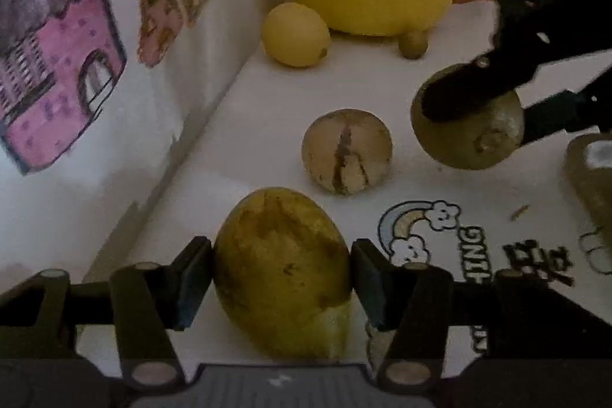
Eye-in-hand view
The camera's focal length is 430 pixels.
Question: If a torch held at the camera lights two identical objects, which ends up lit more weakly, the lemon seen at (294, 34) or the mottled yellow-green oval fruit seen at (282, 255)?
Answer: the lemon

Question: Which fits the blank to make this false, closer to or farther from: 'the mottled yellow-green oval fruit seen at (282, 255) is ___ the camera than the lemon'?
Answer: farther from

